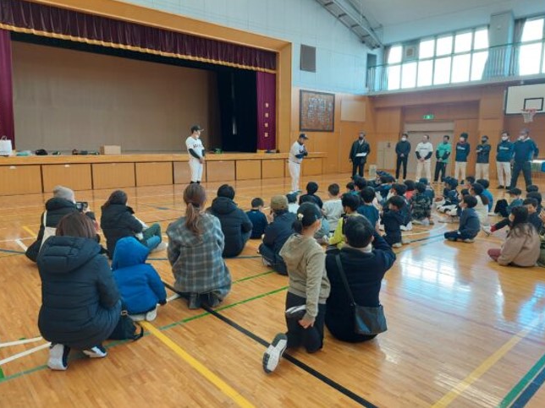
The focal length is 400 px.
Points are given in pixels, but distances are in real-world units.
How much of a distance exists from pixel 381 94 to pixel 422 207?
12.2 metres

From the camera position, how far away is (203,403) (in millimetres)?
2115

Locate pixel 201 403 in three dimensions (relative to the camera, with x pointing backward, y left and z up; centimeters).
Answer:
(-211, 37, -106)

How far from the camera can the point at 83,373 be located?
2.37 m

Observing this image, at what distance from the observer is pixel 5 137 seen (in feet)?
31.8

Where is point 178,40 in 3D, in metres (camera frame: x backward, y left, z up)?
(-12.18, 2.88, 4.98)

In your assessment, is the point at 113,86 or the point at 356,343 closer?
the point at 356,343

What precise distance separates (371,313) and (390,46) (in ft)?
59.6

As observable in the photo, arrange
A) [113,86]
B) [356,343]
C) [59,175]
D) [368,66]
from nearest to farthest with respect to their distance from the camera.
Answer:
[356,343], [59,175], [113,86], [368,66]

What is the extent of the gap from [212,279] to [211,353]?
29.4 inches

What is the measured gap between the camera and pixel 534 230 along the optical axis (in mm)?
4351

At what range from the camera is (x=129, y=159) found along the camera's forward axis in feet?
36.9

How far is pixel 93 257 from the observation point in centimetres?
228

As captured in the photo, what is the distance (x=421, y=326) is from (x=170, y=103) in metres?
15.0

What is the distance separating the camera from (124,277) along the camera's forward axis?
2925 millimetres

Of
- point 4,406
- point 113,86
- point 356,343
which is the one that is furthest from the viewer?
point 113,86

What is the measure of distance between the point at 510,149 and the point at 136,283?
37.9 ft

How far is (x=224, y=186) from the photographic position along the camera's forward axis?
4.55m

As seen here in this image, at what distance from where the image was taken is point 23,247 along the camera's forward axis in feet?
16.6

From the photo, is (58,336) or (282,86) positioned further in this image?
(282,86)

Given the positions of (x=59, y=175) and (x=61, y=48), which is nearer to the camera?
(x=59, y=175)

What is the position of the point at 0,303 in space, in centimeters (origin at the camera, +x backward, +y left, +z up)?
(-335, 228, -84)

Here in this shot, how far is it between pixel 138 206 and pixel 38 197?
9.99ft
